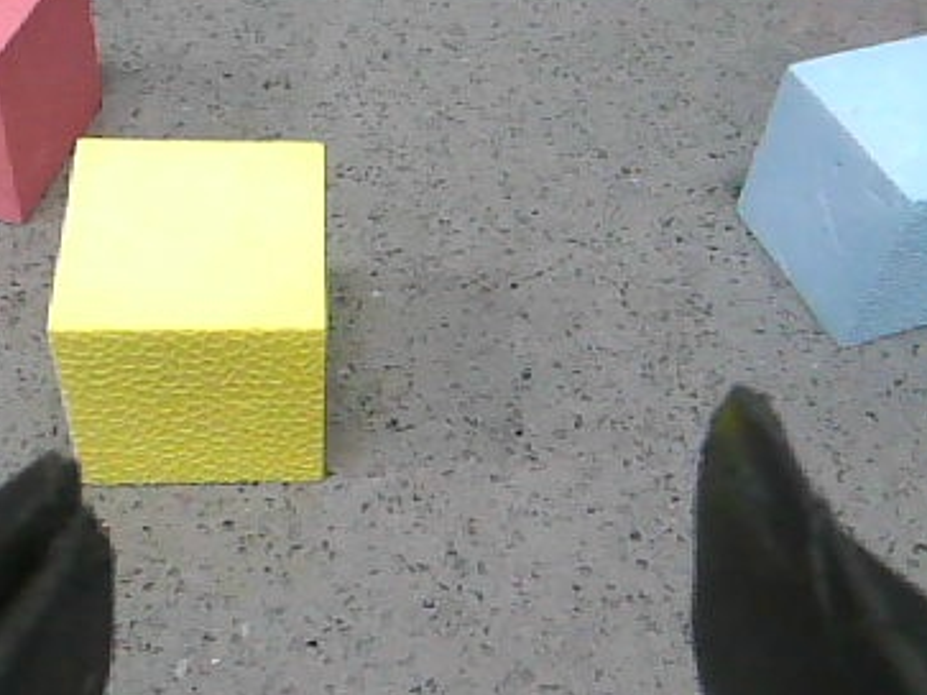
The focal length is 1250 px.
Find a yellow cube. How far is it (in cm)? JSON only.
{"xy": [187, 310], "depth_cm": 27.3}
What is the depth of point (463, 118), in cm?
42.0
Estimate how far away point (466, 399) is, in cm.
33.8
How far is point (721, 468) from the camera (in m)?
0.110
